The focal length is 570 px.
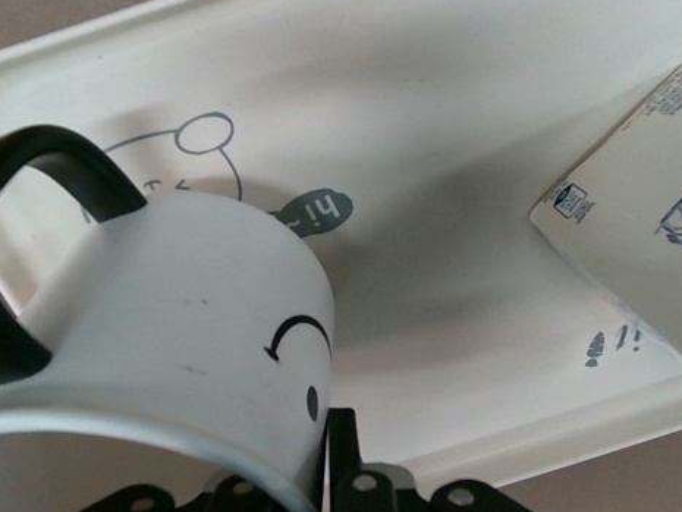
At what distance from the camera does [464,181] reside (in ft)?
0.643

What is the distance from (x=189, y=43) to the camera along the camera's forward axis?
16.9 centimetres

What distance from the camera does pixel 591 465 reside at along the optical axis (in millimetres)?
265

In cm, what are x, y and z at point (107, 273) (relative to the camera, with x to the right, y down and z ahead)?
(-5.2, 0.4, 12.8)

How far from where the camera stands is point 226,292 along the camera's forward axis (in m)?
0.130

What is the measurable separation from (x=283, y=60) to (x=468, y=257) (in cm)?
9.6

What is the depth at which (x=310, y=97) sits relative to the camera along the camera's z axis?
0.179 m

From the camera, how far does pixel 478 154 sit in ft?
0.630

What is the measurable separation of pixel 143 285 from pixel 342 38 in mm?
97

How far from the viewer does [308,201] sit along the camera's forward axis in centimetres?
19.5

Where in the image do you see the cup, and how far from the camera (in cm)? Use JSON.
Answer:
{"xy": [162, 352], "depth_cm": 11.3}

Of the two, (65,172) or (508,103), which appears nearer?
(65,172)

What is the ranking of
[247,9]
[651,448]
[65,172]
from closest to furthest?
[65,172], [247,9], [651,448]

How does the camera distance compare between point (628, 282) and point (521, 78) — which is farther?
point (521, 78)

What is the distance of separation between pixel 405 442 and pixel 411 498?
0.425 ft

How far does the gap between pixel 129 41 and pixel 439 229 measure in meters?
0.118

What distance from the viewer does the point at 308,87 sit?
0.177 m

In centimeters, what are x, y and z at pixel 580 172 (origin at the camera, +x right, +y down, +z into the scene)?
(8.1, -2.8, 18.9)
